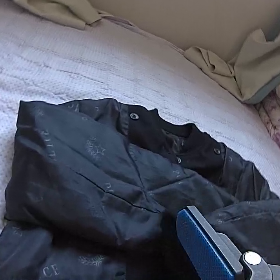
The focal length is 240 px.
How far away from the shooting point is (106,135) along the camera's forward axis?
0.331 metres

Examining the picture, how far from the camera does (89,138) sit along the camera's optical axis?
1.020 feet

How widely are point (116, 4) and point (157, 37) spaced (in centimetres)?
20.0

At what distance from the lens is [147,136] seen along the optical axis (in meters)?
0.409

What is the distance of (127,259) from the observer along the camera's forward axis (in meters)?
0.258

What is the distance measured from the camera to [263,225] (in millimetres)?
335

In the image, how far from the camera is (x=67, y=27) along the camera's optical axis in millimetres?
630

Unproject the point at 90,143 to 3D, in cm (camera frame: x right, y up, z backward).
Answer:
(-6.4, -0.5, -30.7)

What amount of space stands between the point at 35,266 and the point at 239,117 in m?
0.719

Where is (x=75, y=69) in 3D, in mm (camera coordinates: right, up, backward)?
(-138, 156, -504)

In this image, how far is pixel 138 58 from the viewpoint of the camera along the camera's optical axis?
0.683 metres

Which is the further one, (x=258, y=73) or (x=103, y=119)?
(x=258, y=73)

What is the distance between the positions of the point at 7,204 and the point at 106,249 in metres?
0.122

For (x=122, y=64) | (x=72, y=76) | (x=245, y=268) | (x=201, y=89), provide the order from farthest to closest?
(x=201, y=89), (x=122, y=64), (x=72, y=76), (x=245, y=268)

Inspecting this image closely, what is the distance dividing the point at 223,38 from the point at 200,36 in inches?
4.04

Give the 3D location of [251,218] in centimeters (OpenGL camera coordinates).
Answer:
(18.1, -11.7, -33.7)

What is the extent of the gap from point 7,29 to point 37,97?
0.876 feet

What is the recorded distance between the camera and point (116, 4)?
81.1 centimetres

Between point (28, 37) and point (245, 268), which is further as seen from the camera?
point (28, 37)

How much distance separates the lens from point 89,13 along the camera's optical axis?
2.310ft

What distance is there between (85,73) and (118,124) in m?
0.179

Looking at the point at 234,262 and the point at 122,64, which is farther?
the point at 122,64

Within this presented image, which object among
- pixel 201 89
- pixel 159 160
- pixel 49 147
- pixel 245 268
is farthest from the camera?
pixel 201 89
